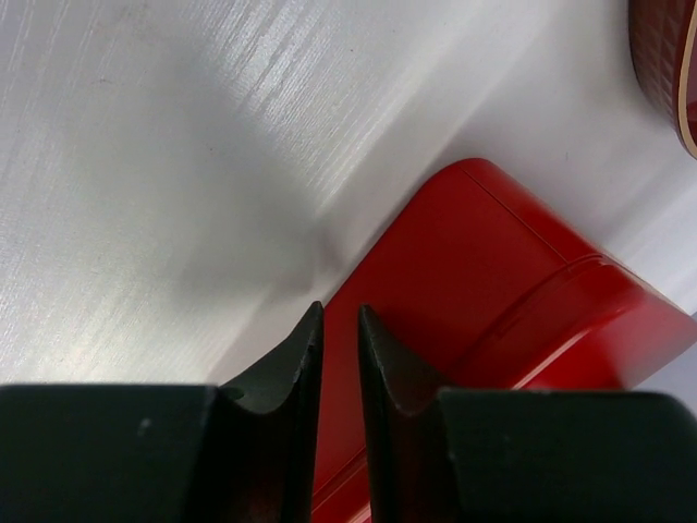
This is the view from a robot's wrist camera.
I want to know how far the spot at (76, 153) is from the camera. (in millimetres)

Approx. 87 millimetres.

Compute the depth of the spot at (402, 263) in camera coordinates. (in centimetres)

Approx. 14 centimetres.

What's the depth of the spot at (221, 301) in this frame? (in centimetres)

Approx. 14 centimetres.

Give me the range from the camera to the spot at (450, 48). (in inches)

Approx. 4 inches.

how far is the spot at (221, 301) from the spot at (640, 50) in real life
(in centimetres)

Approx. 16 centimetres.

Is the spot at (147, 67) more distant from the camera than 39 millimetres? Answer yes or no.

Yes.

